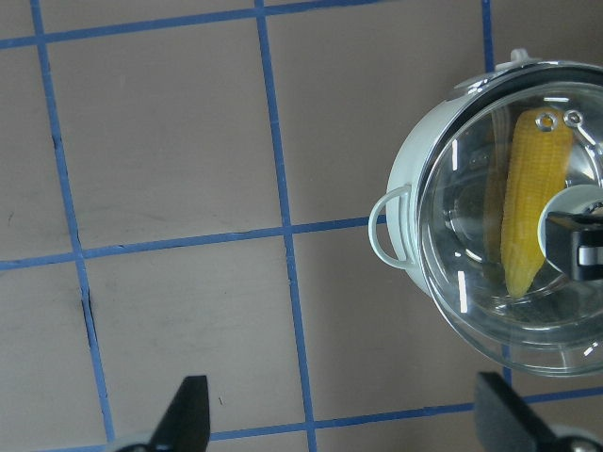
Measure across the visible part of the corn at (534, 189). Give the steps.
True size ≈ 18.0 cm
Opposite edges: (516, 296), (548, 109)
Size in the image = sqrt((548 - 516)^2 + (296 - 109)^2) = 190 px
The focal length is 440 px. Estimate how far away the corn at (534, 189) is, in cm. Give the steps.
Distance = focal length * true size / size in the image = 440 * 18.0 / 190 = 41.7 cm
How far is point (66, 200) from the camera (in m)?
0.491
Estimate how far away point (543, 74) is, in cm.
35.4
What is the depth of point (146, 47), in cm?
47.2
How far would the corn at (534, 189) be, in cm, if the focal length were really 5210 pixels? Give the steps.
Distance = focal length * true size / size in the image = 5210 * 18.0 / 190 = 493.6 cm
